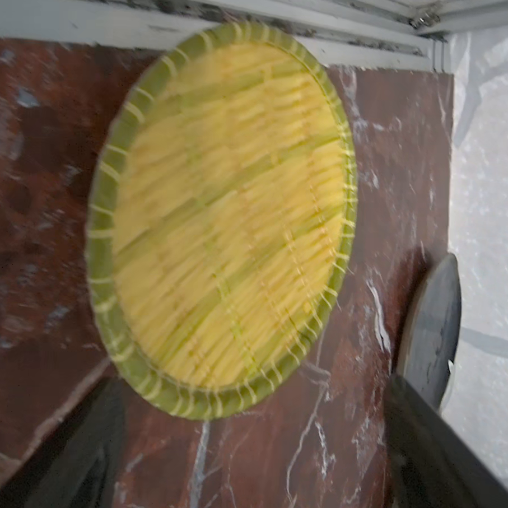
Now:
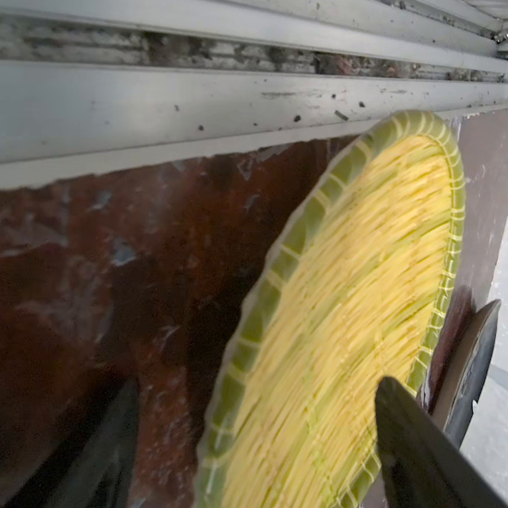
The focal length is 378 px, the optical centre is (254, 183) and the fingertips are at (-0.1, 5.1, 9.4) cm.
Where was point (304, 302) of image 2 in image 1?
[188, 167]
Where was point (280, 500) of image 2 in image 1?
[192, 342]
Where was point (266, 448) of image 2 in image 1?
[169, 285]
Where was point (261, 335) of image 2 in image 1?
[129, 148]
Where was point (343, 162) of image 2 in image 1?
[187, 43]
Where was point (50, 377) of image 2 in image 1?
out of view
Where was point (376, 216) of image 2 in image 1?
[255, 117]
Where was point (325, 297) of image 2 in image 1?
[215, 176]
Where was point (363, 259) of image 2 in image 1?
[252, 155]
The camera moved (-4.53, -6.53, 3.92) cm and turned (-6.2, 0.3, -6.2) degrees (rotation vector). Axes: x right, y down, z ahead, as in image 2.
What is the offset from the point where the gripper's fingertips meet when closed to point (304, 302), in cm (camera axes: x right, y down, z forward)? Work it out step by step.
Same point in image 1: (188, 167)
Lens distortion: small
Without the rotation = (188, 167) rotated by (6.2, -0.3, 6.2) degrees = (190, 118)
Shift in y = 118 - 302 = -184 px
Pixels from centre = 118 - 183 = -65 px
Depth = (focal length · move down - pixels from centre · move ahead) / shift = (378 · (-6.53) - (-65) · 3.92) / (-184) = (-2468.34 - (-254.8)) / (-184) = -2213.54 / (-184) = 12.0 cm
Right of the camera ≈ 1.6 cm
Down from the camera ≈ 3.6 cm
Offset = (right, down, depth) - fingertips = (1.6, 3.6, 12.0) - (-0.1, 5.1, 9.4) = (1.7, -1.5, 2.6) cm
If I closed now, would that point be between the fingertips? no
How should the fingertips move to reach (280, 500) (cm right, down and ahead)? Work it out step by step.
Same point in image 1: (192, 342)
Lens distortion: small
Without the rotation = (192, 342) rotated by (6.2, -0.3, 6.2) degrees = (178, 289)
Shift in y = 289 - 500 = -211 px
Pixels from centre = 289 - 183 = 106 px
Depth = (focal length · move down - pixels from centre · move ahead) / shift = (378 · (-6.53) - 106 · 3.92) / (-211) = (-2468.34 - 415.52) / (-211) = -2883.86 / (-211) = 13.7 cm
Right of the camera ≈ 0.9 cm
Down from the camera ≈ 10.8 cm
Offset = (right, down, depth) - fingertips = (0.9, 10.8, 13.7) - (-0.1, 5.1, 9.4) = (1.0, 5.7, 4.3) cm
If I closed now, would that point be between the fingertips? no
